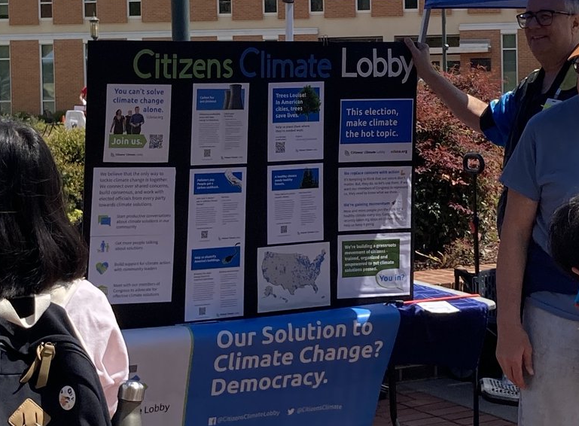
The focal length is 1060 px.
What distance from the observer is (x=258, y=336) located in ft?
14.1

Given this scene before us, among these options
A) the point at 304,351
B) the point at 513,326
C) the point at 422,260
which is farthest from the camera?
the point at 422,260

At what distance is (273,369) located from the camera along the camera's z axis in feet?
14.4

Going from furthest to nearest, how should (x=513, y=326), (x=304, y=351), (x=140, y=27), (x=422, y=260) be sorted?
(x=140, y=27)
(x=422, y=260)
(x=304, y=351)
(x=513, y=326)

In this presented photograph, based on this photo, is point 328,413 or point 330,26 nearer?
point 328,413

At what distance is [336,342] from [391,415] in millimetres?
586

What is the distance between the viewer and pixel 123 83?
4.09 meters

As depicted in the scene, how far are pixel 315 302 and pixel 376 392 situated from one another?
50 cm

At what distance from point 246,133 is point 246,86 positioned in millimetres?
194

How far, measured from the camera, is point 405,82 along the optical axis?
467 cm

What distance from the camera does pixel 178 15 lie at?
734 cm

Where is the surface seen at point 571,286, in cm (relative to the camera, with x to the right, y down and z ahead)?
(96, 25, 362)

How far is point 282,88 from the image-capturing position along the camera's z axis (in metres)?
4.42

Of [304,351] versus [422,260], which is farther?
[422,260]

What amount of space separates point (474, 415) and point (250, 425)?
968mm

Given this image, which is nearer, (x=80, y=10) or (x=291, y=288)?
(x=291, y=288)

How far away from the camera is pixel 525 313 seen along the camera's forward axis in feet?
12.3

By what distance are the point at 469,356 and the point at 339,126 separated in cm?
117

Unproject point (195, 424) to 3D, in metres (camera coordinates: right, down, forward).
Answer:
(-0.38, 0.86, 4.26)

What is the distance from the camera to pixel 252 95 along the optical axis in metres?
4.37

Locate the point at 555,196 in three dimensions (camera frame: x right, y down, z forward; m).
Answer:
(0.89, -0.05, 3.58)

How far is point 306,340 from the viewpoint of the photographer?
174 inches

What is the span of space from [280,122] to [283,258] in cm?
58
